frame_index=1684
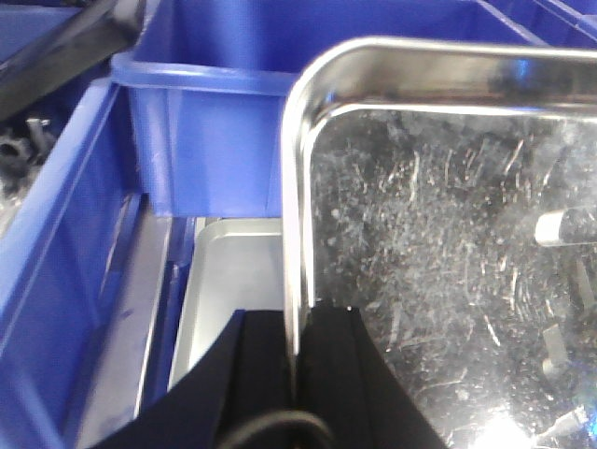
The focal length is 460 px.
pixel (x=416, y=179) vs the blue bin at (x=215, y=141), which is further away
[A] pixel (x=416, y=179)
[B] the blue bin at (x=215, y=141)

B

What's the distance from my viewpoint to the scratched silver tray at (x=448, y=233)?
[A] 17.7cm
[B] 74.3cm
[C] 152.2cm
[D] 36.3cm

A

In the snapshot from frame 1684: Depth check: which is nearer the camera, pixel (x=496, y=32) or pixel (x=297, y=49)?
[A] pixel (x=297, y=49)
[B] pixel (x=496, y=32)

B

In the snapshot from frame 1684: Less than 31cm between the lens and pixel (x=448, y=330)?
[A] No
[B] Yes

B

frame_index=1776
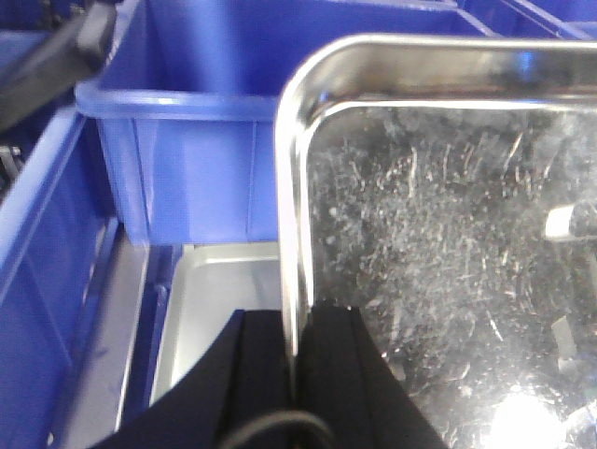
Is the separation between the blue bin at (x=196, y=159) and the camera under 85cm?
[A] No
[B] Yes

B

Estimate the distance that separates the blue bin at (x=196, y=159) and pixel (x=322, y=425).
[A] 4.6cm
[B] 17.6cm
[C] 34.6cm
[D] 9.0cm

C

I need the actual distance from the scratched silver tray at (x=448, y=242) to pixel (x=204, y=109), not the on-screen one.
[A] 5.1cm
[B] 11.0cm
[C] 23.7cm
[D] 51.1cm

C

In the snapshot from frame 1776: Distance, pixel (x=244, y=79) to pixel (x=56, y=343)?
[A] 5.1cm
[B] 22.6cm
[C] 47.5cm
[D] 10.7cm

C

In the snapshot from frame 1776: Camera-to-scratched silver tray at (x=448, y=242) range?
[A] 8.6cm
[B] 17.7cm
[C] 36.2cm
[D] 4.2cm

B

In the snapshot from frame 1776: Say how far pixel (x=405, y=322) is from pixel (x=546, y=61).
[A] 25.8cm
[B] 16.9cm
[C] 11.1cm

C

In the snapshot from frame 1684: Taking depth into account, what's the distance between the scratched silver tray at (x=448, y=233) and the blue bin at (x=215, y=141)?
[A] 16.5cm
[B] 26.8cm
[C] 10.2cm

B

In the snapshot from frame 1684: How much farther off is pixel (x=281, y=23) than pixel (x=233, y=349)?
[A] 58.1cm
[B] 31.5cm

A

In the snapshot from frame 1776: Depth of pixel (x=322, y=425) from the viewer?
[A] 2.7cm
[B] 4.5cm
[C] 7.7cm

C

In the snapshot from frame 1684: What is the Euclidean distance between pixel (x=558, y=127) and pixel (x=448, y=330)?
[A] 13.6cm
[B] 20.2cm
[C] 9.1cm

C

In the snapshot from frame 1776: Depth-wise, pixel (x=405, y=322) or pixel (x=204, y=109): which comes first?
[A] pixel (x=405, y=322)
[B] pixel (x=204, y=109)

A

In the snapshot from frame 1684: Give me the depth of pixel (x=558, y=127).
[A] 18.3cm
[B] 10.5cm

A

